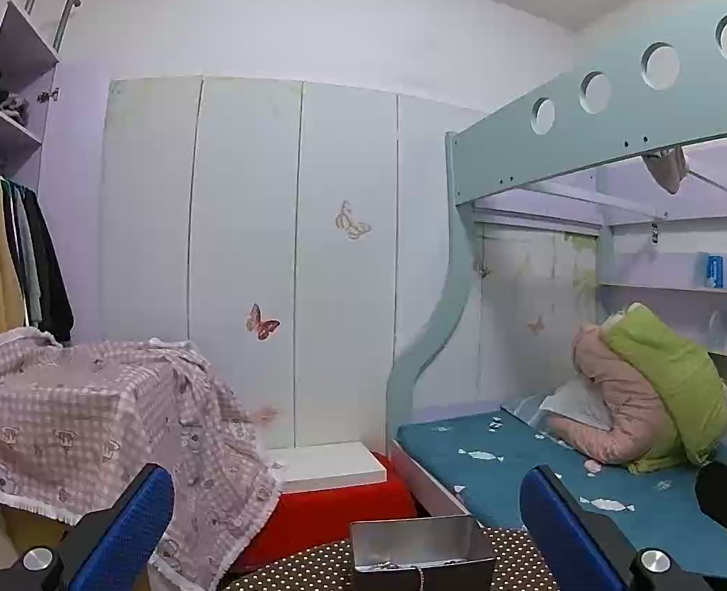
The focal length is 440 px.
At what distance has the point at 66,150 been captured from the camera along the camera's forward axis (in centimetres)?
126.2

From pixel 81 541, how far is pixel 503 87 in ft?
7.392

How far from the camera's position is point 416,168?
1.741 metres

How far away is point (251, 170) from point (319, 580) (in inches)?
56.73

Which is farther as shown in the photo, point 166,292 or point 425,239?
point 425,239

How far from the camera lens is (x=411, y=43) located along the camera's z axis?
174.0cm

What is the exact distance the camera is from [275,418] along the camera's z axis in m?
1.600

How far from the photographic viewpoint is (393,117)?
1711 millimetres

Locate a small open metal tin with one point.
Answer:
[421, 565]

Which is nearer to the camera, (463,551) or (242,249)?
(463,551)

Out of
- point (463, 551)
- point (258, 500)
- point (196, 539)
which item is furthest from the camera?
point (258, 500)

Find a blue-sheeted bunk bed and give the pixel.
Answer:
(512, 486)

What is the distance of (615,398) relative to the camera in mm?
1298

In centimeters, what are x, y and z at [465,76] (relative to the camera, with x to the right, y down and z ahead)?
(48.2, -104.0, 182.4)

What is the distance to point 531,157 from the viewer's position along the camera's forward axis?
1.241 m

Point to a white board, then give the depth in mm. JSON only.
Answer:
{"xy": [330, 465], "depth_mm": 1444}

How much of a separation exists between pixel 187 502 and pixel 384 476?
68.4cm

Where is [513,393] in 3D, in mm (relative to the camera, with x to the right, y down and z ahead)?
(701, 440, 1891)

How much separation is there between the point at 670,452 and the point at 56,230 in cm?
228.8

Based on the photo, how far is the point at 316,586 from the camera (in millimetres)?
397
